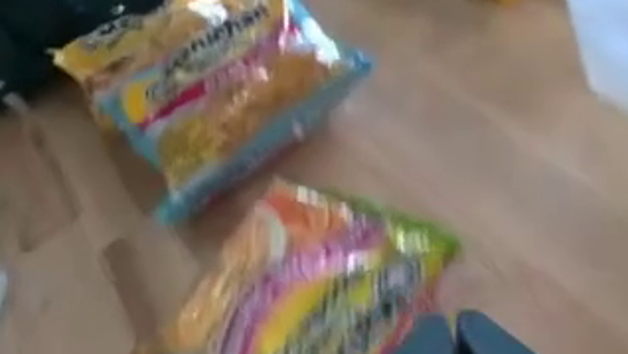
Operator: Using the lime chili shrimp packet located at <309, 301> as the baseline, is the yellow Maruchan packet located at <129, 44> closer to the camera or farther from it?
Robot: farther
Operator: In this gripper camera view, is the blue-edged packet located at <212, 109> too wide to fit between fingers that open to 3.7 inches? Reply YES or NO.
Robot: YES
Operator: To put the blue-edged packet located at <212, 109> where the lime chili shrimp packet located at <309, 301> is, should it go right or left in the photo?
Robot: right
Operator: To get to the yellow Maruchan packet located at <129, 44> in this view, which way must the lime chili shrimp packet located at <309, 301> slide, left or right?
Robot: left
